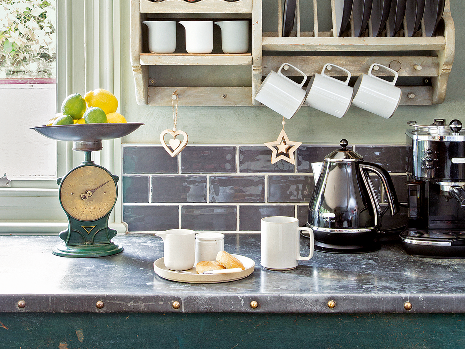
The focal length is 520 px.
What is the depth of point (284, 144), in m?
1.699
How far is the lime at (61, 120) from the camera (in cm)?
148.6
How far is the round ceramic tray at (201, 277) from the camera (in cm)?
125.0
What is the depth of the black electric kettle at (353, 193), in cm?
150.4
